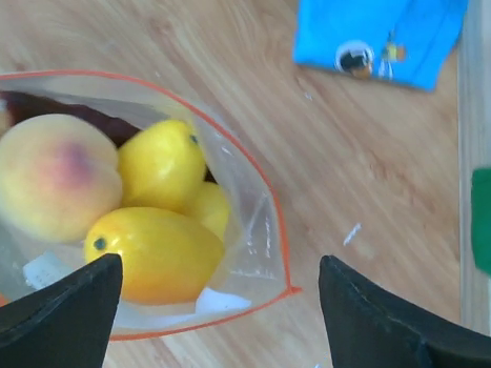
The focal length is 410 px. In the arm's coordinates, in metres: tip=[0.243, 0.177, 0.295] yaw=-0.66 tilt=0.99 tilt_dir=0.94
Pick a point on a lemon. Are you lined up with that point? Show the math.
Lemon: pixel (170, 256)
Where the gripper would land if it went straight down: (242, 262)
Gap right in the image ≈ -0.037 m
Gap up in the image ≈ 0.004 m
Image right, in the arm's axes = (cos(yaw), sin(yaw)) = (cos(-0.66), sin(-0.66)) = (0.790, -0.613)
Image up, in the arm's axes = (-sin(yaw), cos(yaw)) = (0.613, 0.790)
Move = gap right * image right + gap up * image up = -0.037 * (0.790, -0.613) + 0.004 * (0.613, 0.790) = (-0.027, 0.026) m
New position = tip + move = (0.243, 0.177) + (-0.027, 0.026) = (0.216, 0.203) m
Length of the move = sqrt((-0.027)^2 + 0.026^2) = 0.037 m
Lined up (within 0.02 m)? 0.037 >= 0.02, so no
